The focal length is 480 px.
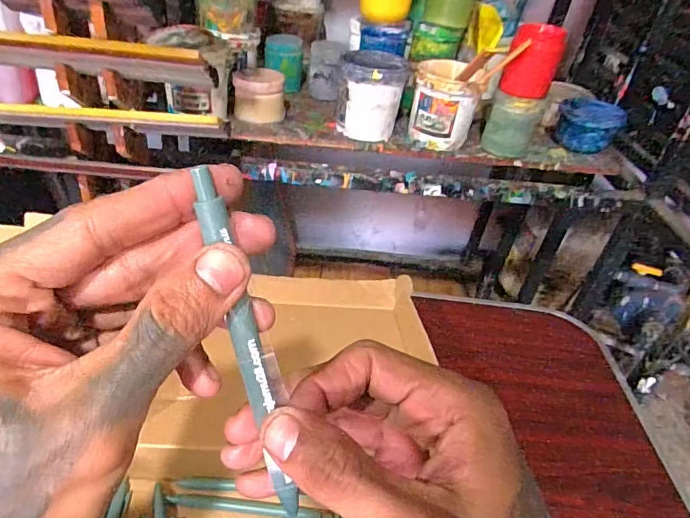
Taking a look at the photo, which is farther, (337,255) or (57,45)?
(337,255)

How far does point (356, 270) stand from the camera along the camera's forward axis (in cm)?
163.4

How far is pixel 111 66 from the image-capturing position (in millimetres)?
600

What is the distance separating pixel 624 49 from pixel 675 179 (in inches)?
11.82

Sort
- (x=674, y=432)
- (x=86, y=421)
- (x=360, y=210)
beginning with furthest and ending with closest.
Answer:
(x=360, y=210) > (x=674, y=432) > (x=86, y=421)

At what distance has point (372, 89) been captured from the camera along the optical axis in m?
0.814

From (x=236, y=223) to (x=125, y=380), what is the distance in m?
0.063

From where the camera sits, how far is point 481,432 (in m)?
0.165

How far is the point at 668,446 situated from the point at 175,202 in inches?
53.67

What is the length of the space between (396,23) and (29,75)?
662mm

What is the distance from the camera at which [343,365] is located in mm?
186

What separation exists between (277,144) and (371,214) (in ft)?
2.557

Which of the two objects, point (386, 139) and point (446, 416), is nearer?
point (446, 416)

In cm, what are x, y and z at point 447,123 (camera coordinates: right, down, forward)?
(17.2, -22.9, 84.4)

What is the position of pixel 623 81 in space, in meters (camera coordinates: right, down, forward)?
(0.507, -0.325, 0.944)

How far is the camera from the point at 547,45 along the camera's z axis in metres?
0.791

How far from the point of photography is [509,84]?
838mm

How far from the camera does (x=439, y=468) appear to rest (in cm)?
16.4

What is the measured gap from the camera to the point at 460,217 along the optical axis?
62.60 inches

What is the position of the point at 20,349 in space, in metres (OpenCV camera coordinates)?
(-0.092, 0.026, 0.127)

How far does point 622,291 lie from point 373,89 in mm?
898

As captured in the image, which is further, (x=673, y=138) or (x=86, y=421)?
(x=673, y=138)

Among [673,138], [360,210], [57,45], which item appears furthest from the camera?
[360,210]
